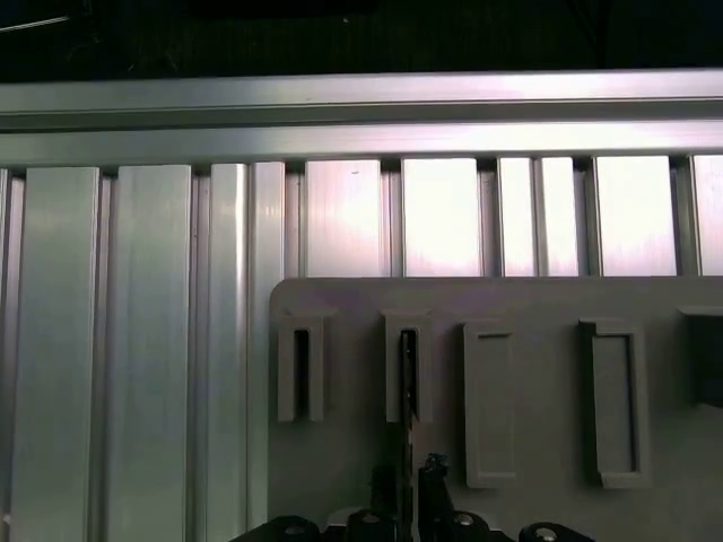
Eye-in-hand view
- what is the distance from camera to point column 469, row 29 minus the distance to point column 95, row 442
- 0.838 m
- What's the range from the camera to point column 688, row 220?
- 0.183 m
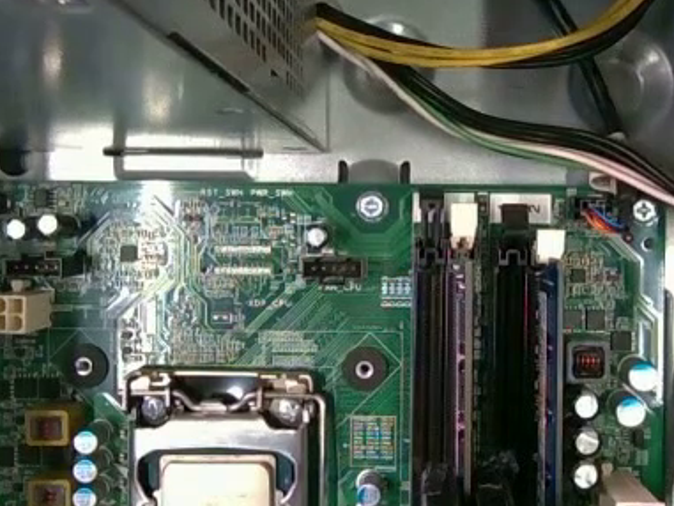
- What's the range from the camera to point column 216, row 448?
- 0.190 m
